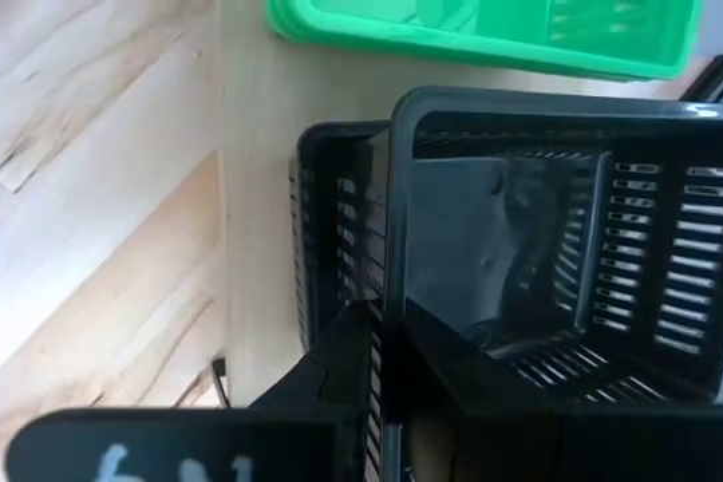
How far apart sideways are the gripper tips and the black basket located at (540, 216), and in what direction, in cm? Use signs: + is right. +8.5
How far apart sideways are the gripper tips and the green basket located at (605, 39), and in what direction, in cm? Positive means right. +10.3
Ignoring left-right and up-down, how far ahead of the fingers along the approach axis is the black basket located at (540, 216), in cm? 9.5
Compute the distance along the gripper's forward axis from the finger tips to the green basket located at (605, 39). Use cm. 10.1
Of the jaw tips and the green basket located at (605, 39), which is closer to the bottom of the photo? the jaw tips
